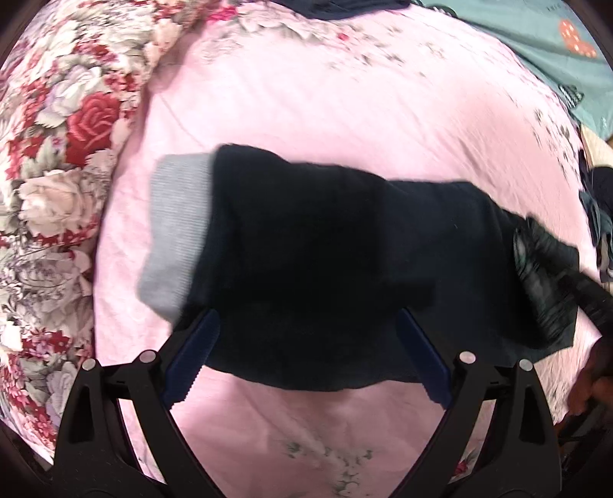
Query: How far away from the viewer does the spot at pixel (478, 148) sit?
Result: 20.8cm
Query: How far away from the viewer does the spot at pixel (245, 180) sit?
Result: 11.2cm
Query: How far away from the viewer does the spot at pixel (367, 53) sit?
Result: 21.8cm
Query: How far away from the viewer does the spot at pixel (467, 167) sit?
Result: 20.1cm
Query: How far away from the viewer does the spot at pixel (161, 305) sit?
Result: 10.9cm
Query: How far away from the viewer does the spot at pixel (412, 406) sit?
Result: 14.8cm
